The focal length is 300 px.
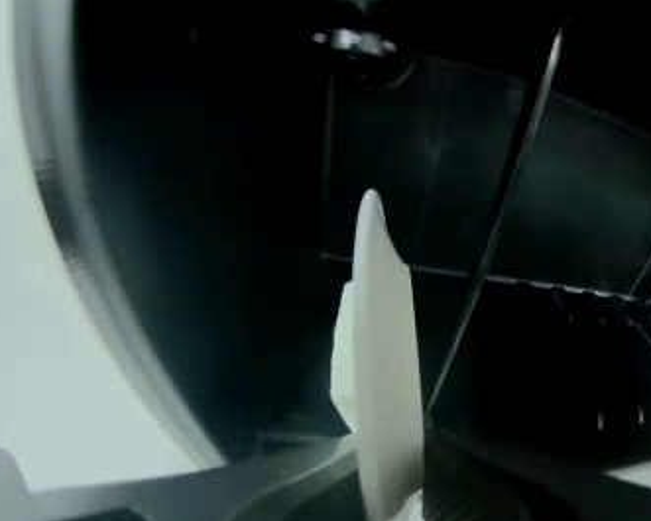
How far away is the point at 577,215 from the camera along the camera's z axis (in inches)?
10.16

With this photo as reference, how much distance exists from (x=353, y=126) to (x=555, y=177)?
0.23m

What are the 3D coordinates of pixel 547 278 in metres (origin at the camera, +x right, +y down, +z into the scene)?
(0.290, 0.019, 0.319)

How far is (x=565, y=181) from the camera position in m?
0.25

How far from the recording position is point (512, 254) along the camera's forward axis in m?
0.32

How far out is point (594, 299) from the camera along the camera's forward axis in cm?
28.9

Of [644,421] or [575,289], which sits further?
[575,289]

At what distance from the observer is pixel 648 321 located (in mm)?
240

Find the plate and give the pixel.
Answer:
(380, 364)

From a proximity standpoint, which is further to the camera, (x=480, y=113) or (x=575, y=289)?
(x=575, y=289)

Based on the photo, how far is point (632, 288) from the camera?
0.26 m

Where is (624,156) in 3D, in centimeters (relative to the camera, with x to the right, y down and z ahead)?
(29.7, -12.3, 20.1)

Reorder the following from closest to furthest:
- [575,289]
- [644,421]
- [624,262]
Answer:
[644,421]
[624,262]
[575,289]

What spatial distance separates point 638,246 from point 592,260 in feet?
0.21

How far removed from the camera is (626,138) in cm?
19.2

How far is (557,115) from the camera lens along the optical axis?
8.52 inches

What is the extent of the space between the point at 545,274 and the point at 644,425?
0.22 metres

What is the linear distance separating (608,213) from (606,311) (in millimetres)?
142
